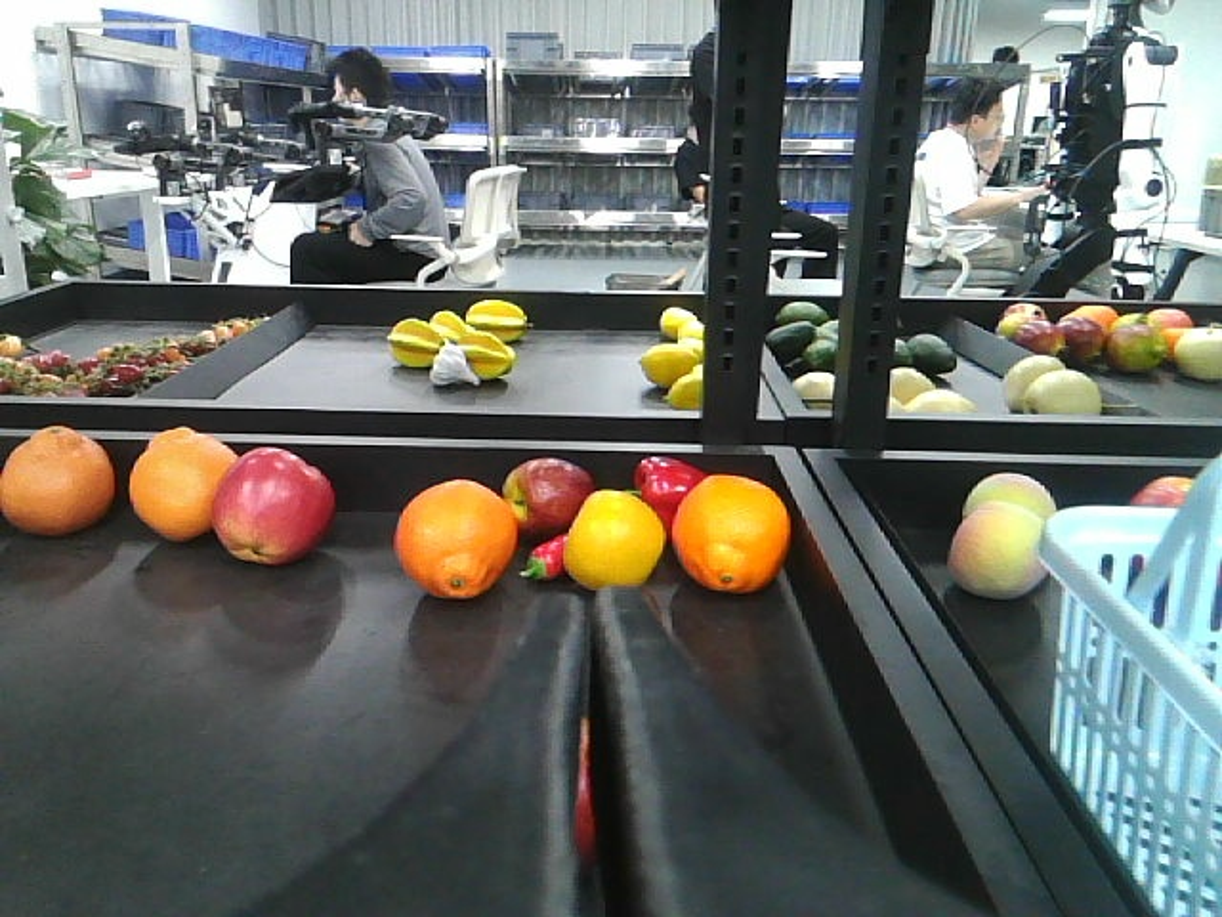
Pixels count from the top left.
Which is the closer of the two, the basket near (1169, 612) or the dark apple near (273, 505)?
basket
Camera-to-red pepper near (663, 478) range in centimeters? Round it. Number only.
82
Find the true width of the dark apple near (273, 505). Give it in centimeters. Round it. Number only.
9
